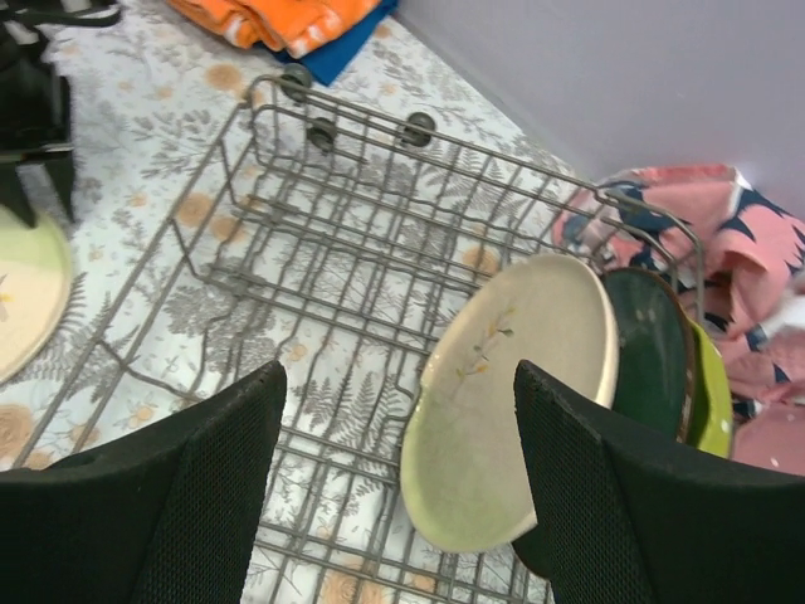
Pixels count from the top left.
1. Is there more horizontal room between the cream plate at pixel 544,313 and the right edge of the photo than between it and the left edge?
no
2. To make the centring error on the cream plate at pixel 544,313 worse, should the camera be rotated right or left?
left
